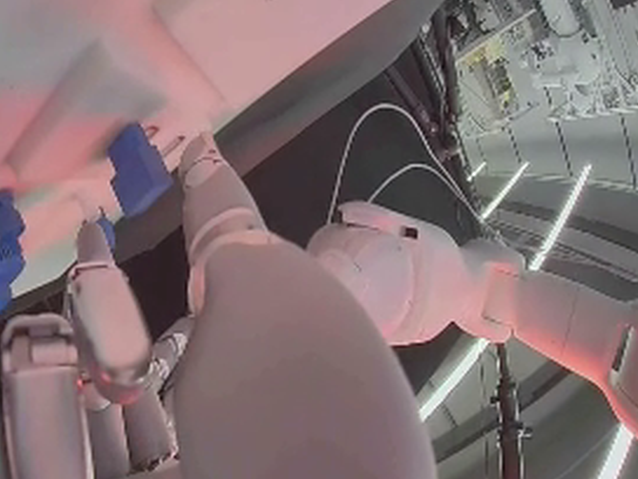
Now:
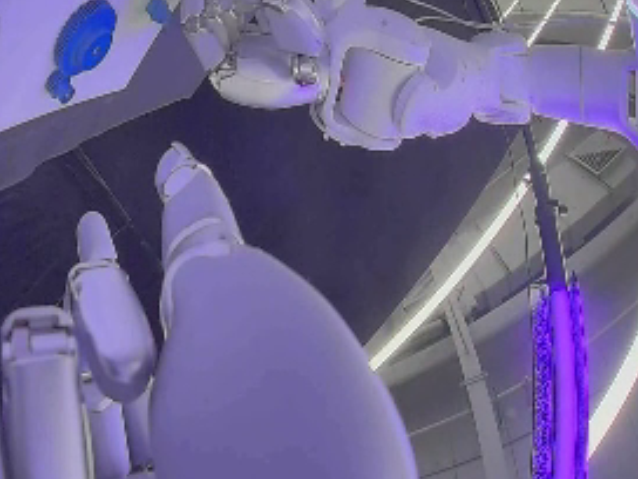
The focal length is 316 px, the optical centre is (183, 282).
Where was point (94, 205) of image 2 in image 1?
hidden
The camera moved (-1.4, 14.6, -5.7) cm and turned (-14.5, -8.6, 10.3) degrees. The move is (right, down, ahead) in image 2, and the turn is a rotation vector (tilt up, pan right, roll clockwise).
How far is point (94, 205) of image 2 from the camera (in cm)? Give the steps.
Same point in image 1: hidden, so can't triangulate
Estimated depth ≈ 87.0 cm
